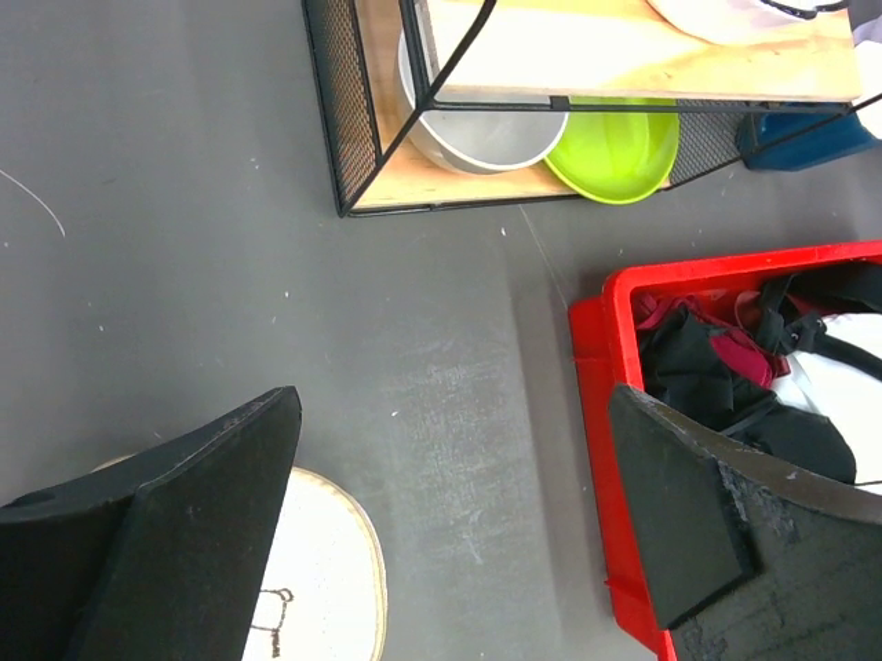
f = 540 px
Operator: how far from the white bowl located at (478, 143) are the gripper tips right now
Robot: about 269 mm
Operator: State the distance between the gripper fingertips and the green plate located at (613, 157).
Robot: about 357 mm
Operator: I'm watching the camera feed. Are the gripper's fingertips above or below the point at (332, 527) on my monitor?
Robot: above
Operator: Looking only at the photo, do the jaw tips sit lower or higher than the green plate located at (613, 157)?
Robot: lower
